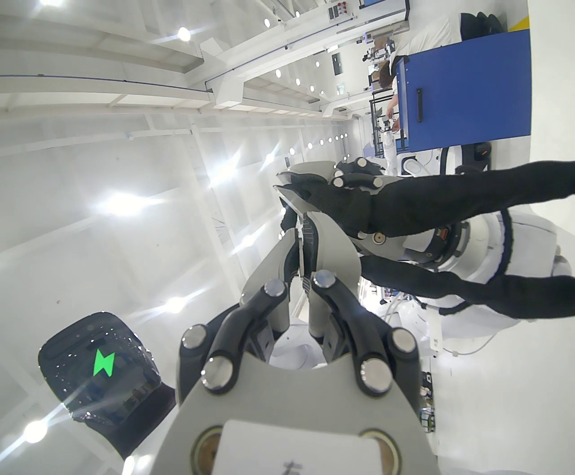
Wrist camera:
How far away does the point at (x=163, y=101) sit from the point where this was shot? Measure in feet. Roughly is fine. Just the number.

15

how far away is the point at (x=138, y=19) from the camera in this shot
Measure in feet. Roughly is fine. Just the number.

12

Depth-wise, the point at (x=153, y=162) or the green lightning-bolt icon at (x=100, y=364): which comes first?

green lightning-bolt icon at (x=100, y=364)

